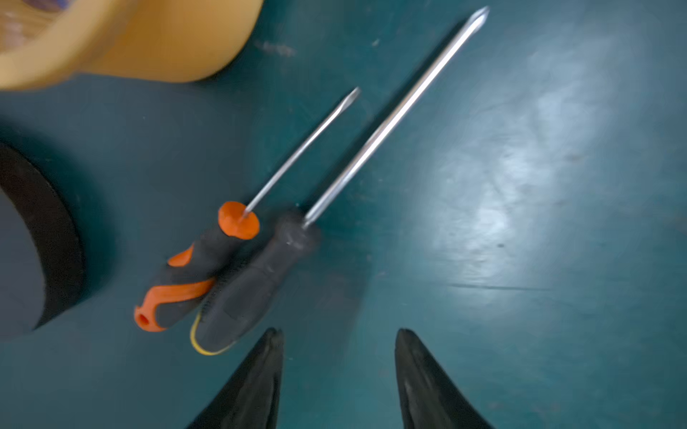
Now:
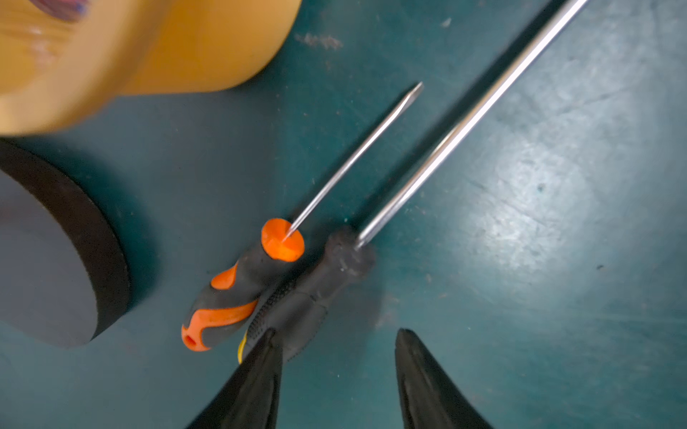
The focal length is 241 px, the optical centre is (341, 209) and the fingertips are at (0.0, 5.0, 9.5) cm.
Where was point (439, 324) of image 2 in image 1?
[379, 300]
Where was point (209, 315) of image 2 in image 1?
[164, 291]
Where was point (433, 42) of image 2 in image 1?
[366, 57]
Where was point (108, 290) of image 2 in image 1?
[59, 272]
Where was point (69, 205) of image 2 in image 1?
[24, 185]
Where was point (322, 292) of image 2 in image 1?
[272, 266]
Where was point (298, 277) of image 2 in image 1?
[251, 256]
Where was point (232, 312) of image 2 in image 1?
[187, 288]
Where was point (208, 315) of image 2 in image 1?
[162, 291]
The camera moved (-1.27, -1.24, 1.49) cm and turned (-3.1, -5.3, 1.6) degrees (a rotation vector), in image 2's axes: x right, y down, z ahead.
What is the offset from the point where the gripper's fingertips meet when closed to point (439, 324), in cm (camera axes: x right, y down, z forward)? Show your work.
Match in image 1: (379, 300)
Lens distortion: small
Corrected for the turn = (379, 300) rotated by (3.1, 5.3, -1.6) degrees = (404, 286)
Parallax in y = 286 − 324 = -38 px
Pixels from centre = 286 − 209 = 77 px
Depth = (focal length × move down − pixels from centre × move ahead) ÷ parallax = (241 × (-1.24) − 77 × 1.49) ÷ (-38) = (-298.84 − 114.73) ÷ (-38) = -413.57 ÷ (-38) = 10.9 cm
Right of the camera ≈ 4.5 cm
Down from the camera ≈ 4.9 cm
From the fingertips = (right, down, depth) − fingertips = (4.5, 4.9, 10.9) − (0.0, 5.0, 9.5) = (4.5, -0.1, 1.4) cm
Between the fingers? maybe
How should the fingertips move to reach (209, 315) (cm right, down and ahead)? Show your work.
Match in image 1: (164, 291)
Lens distortion: small
Corrected for the turn = (164, 291) rotated by (3.1, 5.3, -1.6) degrees = (201, 277)
Parallax in y = 277 − 315 = -38 px
Pixels from centre = 277 − 209 = 68 px
Depth = (focal length × move down − pixels from centre × move ahead) ÷ parallax = (241 × (-1.24) − 68 × 1.49) ÷ (-38) = (-298.84 − 101.32) ÷ (-38) = -400.16 ÷ (-38) = 10.5 cm
Right of the camera ≈ -5.8 cm
Down from the camera ≈ 4.3 cm
From the fingertips = (right, down, depth) − fingertips = (-5.8, 4.3, 10.5) − (0.0, 5.0, 9.5) = (-5.8, -0.7, 1.0) cm
Between the fingers? no
